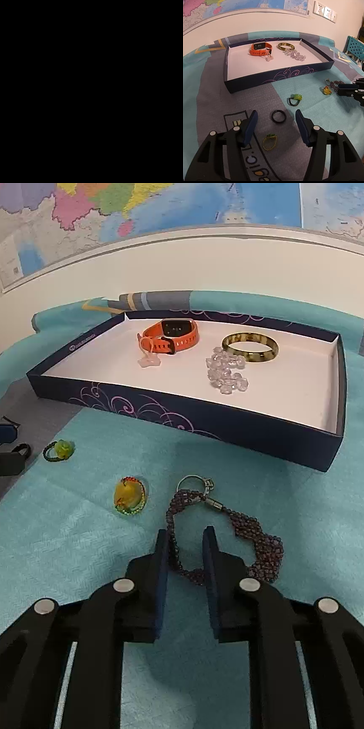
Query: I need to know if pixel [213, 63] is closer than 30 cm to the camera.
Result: Yes.
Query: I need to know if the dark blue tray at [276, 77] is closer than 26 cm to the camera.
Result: Yes.
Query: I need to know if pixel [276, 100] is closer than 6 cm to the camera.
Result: No.
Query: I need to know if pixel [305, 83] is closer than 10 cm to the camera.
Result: No.
